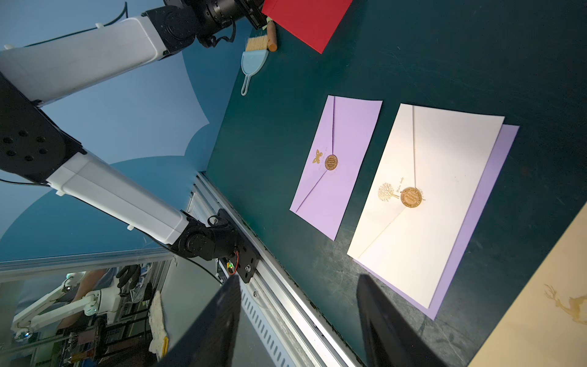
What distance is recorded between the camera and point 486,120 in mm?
236

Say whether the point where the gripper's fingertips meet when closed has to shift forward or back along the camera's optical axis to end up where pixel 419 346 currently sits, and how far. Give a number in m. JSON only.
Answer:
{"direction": "back", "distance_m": 0.035}

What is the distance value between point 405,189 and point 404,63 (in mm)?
176

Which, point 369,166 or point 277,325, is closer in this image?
point 369,166

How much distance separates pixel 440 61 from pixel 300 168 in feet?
0.866

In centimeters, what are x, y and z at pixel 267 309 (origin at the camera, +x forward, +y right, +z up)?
(40.9, -5.2, -25.7)

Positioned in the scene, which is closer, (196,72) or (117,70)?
(117,70)

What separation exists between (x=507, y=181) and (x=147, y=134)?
29.59 inches

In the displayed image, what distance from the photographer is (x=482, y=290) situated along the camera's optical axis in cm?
21.8

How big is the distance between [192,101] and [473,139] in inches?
26.14

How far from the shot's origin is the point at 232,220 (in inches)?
20.95

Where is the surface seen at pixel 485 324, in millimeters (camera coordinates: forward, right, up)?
(213, 198, -148)

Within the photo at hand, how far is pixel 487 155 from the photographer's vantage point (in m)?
0.231

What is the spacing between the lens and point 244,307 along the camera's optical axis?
1.493ft

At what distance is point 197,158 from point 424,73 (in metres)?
0.657

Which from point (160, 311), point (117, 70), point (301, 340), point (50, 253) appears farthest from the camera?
point (160, 311)

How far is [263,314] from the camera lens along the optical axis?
414 millimetres

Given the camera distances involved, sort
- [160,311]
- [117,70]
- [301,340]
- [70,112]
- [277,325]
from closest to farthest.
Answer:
[117,70] → [301,340] → [277,325] → [70,112] → [160,311]

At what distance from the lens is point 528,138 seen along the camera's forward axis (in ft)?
0.698

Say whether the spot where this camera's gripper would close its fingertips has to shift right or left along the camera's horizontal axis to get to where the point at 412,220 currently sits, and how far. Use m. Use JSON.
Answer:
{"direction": "right", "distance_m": 0.154}

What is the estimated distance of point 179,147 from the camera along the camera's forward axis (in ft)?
2.132

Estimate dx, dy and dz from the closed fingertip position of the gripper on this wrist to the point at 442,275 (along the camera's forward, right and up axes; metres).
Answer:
(0.145, 0.174, -0.063)

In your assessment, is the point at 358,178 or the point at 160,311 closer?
the point at 358,178

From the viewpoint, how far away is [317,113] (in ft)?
1.335

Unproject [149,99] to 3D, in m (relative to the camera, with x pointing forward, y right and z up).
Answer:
(0.560, -0.394, 0.183)

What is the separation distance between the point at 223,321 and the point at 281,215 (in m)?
0.355

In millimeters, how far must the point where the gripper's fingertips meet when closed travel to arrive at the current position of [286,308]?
341
